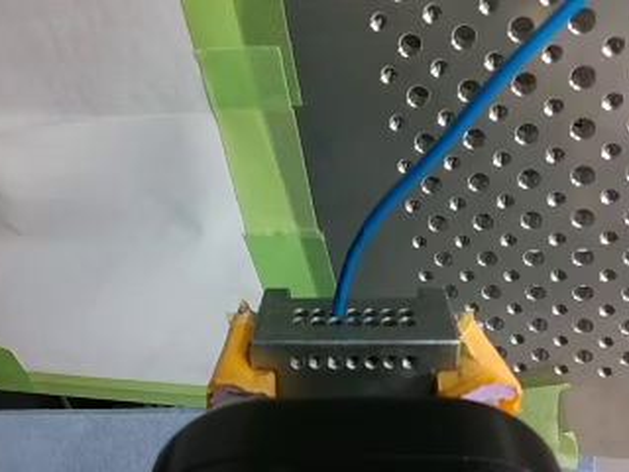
Q1. camera to pixel x=109, y=172 distance pls
Measure in m.
A1. Looks like 0.32m.

Q2. camera to pixel x=164, y=299 distance pls
Measure in m.
A2. Looks like 0.37m.

Q3. camera to pixel x=470, y=183 distance pls
Measure in m.
A3. Looks like 0.25m.

Q4. camera to pixel x=248, y=260 distance pls
Measure in m.
A4. Looks like 0.32m.

Q5. camera to pixel x=177, y=87 distance pls
Measure in m.
A5. Looks like 0.27m.

Q6. camera to pixel x=116, y=132 distance pls
Measure in m.
A6. Looks like 0.30m.

Q7. Is pixel x=339, y=248 less than 0.6m from the camera? Reply YES or NO.
A7. YES.

Q8. Tell me the distance between pixel x=339, y=248 and pixel x=470, y=183. Measure in m.
A8. Looks like 0.08m.

